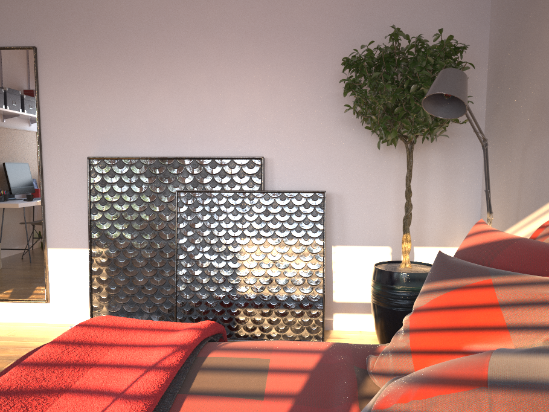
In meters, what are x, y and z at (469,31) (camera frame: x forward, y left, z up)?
(3.63, -1.29, 1.16)

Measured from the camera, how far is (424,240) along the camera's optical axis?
148 inches

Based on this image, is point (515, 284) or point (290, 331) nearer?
point (515, 284)

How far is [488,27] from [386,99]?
3.68ft

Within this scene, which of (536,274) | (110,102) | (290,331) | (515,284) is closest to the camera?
(515,284)

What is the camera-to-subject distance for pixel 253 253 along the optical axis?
3.62 metres

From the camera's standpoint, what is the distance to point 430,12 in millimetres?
3632

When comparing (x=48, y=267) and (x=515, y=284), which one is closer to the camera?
(x=515, y=284)

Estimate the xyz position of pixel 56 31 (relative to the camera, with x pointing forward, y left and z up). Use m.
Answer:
(3.79, 1.54, 1.23)

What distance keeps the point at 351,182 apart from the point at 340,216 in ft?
0.81

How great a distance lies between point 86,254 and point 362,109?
224 centimetres

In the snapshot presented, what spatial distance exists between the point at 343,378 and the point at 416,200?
7.58ft

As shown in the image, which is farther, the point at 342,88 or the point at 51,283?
the point at 51,283

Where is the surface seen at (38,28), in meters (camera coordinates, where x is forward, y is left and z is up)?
(3.80, 1.66, 1.25)

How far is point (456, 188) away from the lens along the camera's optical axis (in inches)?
146

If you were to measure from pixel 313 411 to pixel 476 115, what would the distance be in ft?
9.17

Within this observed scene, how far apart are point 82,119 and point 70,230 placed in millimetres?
812

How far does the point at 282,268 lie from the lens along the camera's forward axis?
360 cm

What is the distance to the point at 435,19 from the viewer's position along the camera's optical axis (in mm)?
3634

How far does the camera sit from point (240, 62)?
12.2ft

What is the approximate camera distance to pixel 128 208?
3.76m

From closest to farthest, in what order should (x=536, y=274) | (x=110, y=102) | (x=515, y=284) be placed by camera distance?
(x=515, y=284) → (x=536, y=274) → (x=110, y=102)

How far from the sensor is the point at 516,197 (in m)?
3.08
